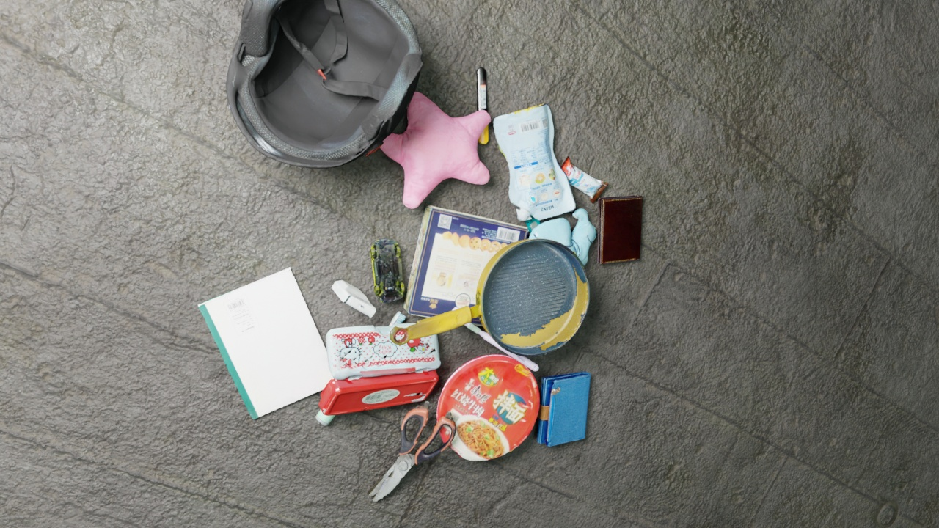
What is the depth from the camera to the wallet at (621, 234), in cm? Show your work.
Edge pixels: (621, 196), (620, 261)
Actual size across the line of sight ≈ 12.0 cm
Size in pixels = √((621 − 620)² + (261 − 196)²) = 65 px
Focal length ≈ 670 px
Distance from the camera = focal length × actual size / size in pixels = 670 × 12.0 / 65 = 123.7 cm
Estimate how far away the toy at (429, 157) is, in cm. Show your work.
Edge pixels: (415, 92), (415, 208)
Actual size across the line of sight ≈ 18.5 cm
Size in pixels = 208 − 92 = 116 px
Distance from the camera = focal length × actual size / size in pixels = 670 × 18.5 / 116 = 106.9 cm
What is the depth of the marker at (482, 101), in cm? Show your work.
Edge pixels: (482, 67), (484, 145)
Actual size across the line of sight ≈ 12.9 cm
Size in pixels = √((484 − 482)² + (145 − 67)²) = 78 px
Distance from the camera = focal length × actual size / size in pixels = 670 × 12.9 / 78 = 110.8 cm
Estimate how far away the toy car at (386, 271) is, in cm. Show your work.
Edge pixels: (383, 239), (391, 302)
Actual size across the line of sight ≈ 10.5 cm
Size in pixels = √((391 − 383)² + (302 − 239)²) = 64 px
Distance from the camera = focal length × actual size / size in pixels = 670 × 10.5 / 64 = 109.9 cm
